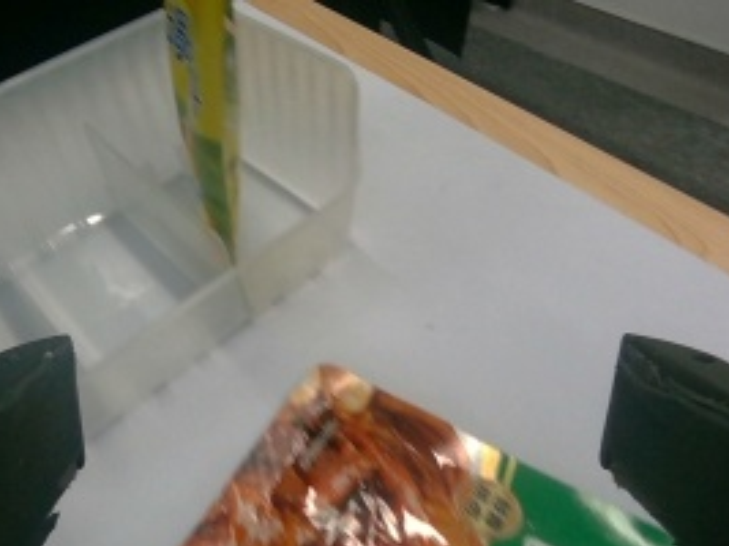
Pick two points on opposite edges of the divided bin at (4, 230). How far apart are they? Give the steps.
Physical size ≈ 16.7 cm
Edges: (16, 77), (162, 380)
Apparent size = √((162 − 16)² + (380 − 77)²) = 336 px
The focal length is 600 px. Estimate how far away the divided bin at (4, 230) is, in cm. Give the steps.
Depth = focal length × physical size / apparent size = 600 × 16.7 / 336 = 29.8 cm
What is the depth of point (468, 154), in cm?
36.1
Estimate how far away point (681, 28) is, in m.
1.398
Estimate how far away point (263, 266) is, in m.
0.269
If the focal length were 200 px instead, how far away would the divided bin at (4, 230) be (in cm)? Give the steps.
Depth = focal length × physical size / apparent size = 200 × 16.7 / 336 = 9.9 cm
